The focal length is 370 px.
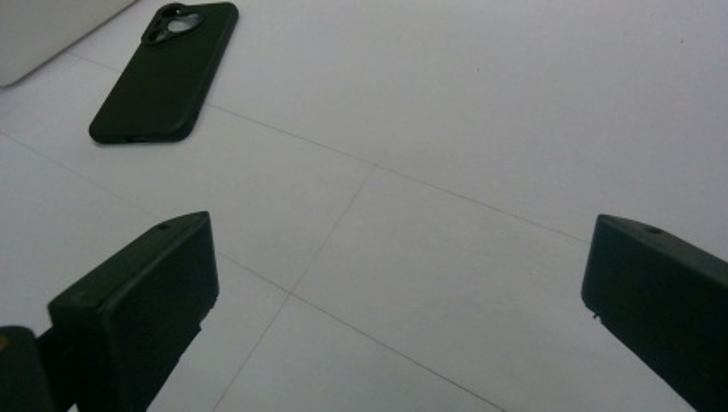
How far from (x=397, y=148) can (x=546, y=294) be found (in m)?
0.120

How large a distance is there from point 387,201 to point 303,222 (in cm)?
5.1

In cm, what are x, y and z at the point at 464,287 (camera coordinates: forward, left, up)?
(18.7, -5.1, -4.1)

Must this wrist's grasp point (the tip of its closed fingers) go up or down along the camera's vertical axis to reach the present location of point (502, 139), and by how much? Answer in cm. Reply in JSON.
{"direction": "up", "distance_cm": 4.8}

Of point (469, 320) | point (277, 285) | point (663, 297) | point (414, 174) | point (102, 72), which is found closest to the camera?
point (663, 297)

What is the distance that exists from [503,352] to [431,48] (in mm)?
224

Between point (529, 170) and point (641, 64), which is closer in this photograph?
point (529, 170)

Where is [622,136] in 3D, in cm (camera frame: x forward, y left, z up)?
(22.4, -15.7, 4.2)

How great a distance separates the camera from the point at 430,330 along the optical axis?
0.583ft

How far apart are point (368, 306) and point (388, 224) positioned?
0.048 meters

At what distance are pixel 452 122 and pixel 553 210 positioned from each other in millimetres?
84

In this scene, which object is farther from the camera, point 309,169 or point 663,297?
point 309,169

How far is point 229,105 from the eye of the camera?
280 mm

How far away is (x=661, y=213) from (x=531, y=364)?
0.360 feet

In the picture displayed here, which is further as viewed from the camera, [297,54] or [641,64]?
[297,54]

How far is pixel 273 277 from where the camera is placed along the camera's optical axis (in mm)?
201

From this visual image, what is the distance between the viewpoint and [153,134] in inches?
10.23

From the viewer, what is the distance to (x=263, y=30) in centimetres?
32.8

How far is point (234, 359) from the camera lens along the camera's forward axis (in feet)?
0.593

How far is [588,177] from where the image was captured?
21.1cm

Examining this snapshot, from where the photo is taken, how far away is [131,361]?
0.061m

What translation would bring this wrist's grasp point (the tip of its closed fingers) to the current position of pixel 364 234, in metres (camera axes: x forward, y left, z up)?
(0.097, 0.008, -0.010)

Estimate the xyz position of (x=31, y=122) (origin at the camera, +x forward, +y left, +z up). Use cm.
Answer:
(29.5, 26.3, 6.6)

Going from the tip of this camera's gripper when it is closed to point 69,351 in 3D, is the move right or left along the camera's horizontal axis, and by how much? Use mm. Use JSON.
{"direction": "left", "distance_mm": 54}

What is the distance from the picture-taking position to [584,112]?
23.7cm

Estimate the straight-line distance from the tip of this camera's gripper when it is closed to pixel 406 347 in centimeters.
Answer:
8.7

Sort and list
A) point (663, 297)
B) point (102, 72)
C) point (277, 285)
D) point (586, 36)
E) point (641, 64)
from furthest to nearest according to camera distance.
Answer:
point (102, 72)
point (586, 36)
point (641, 64)
point (277, 285)
point (663, 297)
